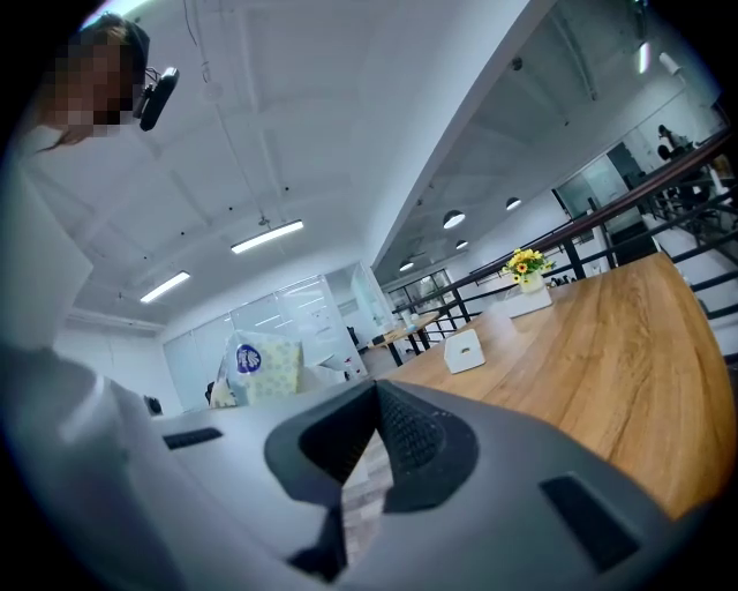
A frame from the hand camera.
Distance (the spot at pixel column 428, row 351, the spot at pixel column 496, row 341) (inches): 14.5
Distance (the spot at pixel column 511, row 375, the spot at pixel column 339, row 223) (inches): 166.3
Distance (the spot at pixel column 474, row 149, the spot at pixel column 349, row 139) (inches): 119.2
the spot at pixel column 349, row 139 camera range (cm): 224.6
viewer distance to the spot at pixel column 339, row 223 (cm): 393.8
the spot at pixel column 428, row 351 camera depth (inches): 34.2
